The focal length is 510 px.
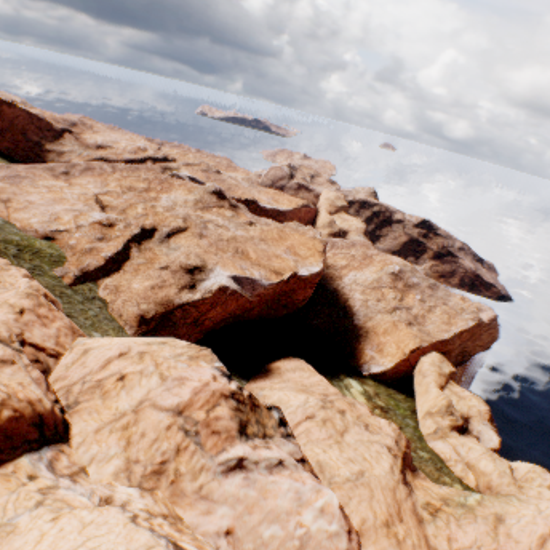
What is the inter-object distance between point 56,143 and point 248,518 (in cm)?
7224

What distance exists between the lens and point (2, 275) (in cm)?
3335

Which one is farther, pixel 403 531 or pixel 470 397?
pixel 470 397

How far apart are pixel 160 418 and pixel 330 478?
1094cm

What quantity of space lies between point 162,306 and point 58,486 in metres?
21.1

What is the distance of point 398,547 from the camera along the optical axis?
1029 inches

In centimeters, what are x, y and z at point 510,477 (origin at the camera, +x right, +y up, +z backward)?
(1912, -1659, -4190)

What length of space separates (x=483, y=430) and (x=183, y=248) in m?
33.3

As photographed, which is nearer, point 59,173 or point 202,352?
point 202,352

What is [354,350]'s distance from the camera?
57.6 meters

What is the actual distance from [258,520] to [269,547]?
1.14 metres

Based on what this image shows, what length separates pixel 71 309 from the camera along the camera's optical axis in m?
36.6

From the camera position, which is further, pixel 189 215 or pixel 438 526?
pixel 189 215

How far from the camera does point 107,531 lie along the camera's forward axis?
14547mm

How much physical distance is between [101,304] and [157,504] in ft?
72.3

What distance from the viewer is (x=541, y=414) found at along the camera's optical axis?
60367 millimetres

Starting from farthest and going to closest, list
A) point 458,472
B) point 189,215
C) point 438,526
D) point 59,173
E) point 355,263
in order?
point 355,263 → point 59,173 → point 189,215 → point 458,472 → point 438,526

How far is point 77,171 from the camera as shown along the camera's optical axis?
63.4 meters

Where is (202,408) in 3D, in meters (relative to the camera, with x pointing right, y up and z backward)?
(-3.56, -6.49, -24.31)

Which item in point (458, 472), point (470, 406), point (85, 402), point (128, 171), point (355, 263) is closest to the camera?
point (85, 402)

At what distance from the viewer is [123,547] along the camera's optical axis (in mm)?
13579

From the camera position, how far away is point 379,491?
29.5m

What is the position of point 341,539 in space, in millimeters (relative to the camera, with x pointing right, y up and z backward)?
(2746, -11176, -21245)
